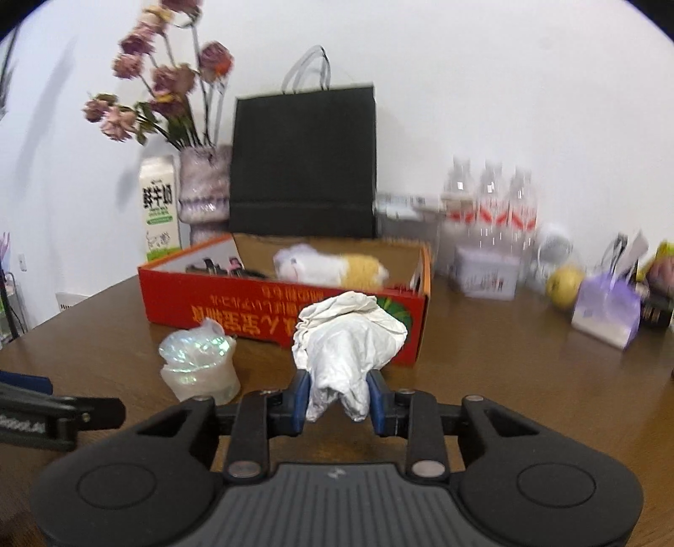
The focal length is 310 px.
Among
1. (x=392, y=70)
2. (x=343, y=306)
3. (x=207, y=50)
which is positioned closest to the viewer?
(x=343, y=306)

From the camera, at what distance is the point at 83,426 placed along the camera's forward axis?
0.375ft

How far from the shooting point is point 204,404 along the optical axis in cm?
8.4

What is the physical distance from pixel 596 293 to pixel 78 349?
2.168 feet

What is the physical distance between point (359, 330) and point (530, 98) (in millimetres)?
622

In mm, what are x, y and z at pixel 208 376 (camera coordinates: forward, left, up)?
(195, 87, -49)

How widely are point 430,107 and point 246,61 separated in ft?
1.330

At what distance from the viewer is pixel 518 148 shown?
47.6cm

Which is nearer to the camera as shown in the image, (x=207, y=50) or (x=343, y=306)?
(x=343, y=306)

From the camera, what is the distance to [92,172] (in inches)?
26.56

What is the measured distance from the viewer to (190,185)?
0.502m

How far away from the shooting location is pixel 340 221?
0.487 metres

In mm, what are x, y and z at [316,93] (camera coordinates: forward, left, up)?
(423, 34, 341)

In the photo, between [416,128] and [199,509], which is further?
[416,128]

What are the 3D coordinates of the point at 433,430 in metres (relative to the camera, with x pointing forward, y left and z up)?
(0.074, -0.025, -0.033)

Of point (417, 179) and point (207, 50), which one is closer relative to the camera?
point (207, 50)

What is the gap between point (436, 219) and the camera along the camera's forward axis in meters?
0.456

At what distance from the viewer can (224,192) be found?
52.2 centimetres

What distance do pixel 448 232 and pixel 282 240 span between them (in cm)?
28.8

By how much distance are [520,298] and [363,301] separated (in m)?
0.406

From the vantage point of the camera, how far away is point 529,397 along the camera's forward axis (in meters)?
0.227

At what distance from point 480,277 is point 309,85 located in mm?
488

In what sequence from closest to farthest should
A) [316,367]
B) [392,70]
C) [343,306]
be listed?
[316,367] → [343,306] → [392,70]
